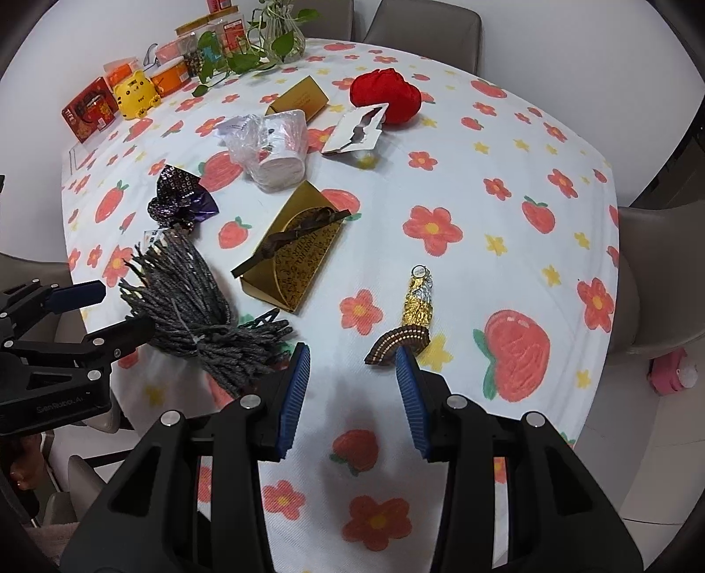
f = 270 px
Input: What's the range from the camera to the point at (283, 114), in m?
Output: I'd estimate 0.239 m.
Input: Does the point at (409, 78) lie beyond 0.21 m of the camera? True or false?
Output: true
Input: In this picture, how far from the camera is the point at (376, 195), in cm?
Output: Approximately 26.3 cm.
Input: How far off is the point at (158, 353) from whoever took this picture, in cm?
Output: It's about 19.9 cm away.
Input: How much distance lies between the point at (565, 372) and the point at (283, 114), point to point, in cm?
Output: I get 38.1 cm.
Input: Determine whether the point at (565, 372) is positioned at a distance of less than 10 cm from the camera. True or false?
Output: false
